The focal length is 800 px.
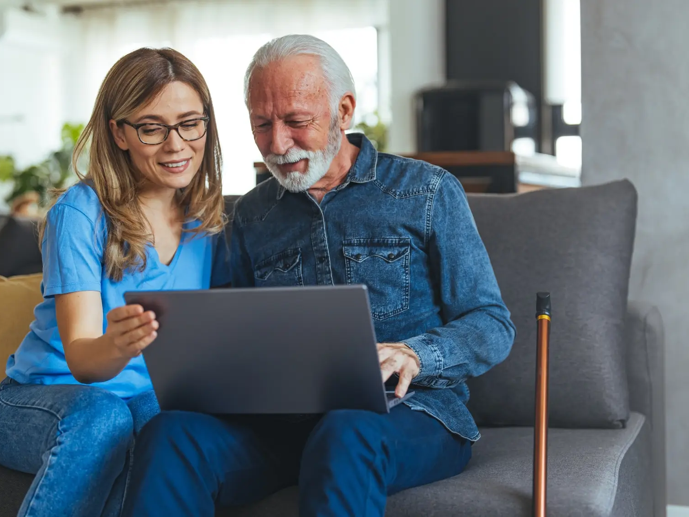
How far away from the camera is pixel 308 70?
1.47 metres

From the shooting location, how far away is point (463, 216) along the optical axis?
1463 millimetres

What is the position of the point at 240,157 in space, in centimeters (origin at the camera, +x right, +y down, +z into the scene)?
(-97, -94, 741)

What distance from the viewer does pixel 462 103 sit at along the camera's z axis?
510cm

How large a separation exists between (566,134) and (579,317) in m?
4.54

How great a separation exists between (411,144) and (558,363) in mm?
4184

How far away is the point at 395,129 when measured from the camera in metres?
5.68

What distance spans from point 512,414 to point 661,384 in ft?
1.20

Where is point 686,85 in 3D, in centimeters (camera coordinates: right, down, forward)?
(80, -41, 186)

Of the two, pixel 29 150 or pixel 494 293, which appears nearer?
pixel 494 293

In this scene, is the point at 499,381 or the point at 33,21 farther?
the point at 33,21

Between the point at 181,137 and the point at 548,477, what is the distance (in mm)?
866

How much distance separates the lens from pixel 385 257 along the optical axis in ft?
4.82

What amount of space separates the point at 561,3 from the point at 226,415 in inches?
223

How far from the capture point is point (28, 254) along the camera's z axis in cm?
216

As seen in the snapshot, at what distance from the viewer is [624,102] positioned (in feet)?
6.30

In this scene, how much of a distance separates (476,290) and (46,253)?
754 mm

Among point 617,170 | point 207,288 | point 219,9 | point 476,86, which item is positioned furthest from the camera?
point 219,9

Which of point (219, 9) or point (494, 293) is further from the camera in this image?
point (219, 9)

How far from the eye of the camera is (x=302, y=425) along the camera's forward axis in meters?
1.37

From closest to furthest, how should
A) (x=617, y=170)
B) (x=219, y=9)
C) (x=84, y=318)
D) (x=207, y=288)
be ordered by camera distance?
(x=84, y=318) < (x=207, y=288) < (x=617, y=170) < (x=219, y=9)

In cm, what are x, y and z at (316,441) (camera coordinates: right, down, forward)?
(-4, 26, 115)

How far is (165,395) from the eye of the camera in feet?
4.04
